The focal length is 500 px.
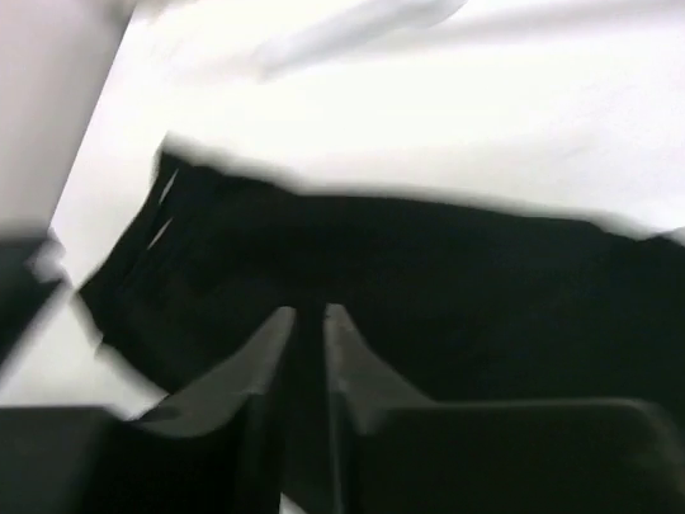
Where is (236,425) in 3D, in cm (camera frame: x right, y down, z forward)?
(-1.4, 2.2, 6.6)

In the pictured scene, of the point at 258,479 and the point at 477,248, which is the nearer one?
the point at 258,479

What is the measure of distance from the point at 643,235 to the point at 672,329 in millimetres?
60

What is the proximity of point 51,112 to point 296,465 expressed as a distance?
627 millimetres

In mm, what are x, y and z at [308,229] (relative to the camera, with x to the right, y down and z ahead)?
(-28, -23, 419)

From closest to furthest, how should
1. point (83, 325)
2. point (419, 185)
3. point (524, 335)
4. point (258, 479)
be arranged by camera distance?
point (258, 479), point (524, 335), point (419, 185), point (83, 325)

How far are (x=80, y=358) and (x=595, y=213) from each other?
0.485 meters

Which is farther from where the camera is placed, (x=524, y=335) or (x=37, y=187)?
(x=37, y=187)

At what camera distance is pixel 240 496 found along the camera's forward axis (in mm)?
64

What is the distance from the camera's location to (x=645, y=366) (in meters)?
0.301

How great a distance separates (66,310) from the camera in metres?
0.538

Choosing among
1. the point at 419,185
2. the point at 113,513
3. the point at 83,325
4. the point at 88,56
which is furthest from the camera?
the point at 88,56

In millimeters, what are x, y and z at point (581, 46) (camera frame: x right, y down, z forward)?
(184, -162, 385)

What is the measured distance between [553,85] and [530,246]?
0.436ft

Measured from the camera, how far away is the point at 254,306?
420mm

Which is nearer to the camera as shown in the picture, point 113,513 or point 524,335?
point 113,513

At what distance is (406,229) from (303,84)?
0.682 feet

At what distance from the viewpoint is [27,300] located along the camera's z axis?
9.77 inches

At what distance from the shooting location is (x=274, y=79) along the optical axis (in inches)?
20.54

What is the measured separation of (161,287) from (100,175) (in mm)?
219

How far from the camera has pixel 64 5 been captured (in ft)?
2.341

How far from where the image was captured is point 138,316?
478 mm

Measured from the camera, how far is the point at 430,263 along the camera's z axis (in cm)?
37.7
